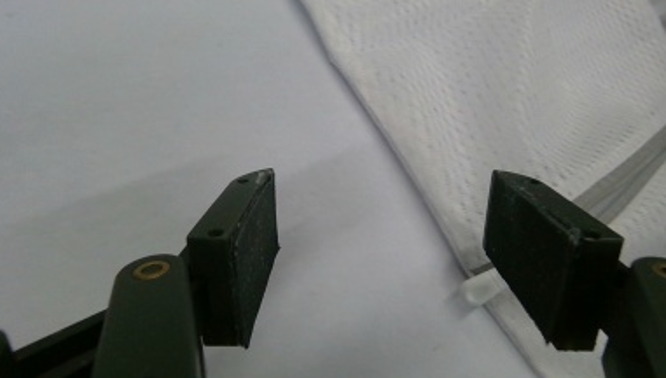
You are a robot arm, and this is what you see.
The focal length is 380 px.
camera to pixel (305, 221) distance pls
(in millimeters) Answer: Approximately 146 mm.
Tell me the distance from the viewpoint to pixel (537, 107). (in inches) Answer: Somewhere near 8.6 in.
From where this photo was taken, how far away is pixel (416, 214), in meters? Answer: Estimated at 0.164 m.
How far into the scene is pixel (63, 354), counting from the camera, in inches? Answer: 2.5 in.
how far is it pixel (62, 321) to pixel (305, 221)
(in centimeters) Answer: That's roughly 8.1 cm.
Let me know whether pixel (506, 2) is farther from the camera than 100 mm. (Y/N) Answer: Y
